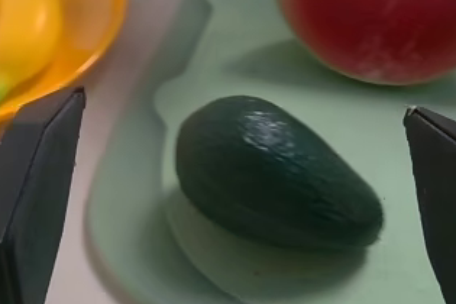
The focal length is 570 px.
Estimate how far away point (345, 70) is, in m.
0.318
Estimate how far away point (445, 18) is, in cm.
29.0
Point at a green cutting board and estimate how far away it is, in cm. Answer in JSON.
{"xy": [235, 293], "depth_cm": 23.3}
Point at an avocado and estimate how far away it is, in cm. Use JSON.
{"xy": [258, 171], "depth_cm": 21.3}
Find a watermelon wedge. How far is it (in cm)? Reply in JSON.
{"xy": [380, 26], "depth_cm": 29.6}
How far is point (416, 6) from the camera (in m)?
0.289
